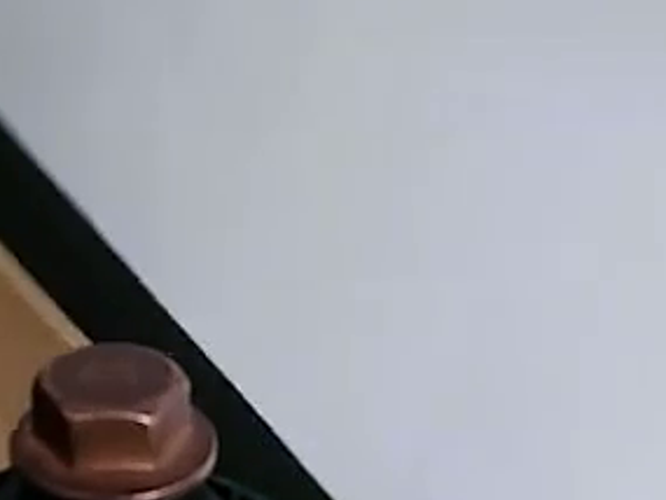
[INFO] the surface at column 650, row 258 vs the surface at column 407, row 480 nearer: the surface at column 650, row 258
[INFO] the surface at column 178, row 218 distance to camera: 12.2 inches
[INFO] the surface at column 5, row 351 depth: 10.5 inches
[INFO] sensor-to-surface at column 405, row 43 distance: 10.6 inches
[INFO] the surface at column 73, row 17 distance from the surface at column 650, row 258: 6.4 inches
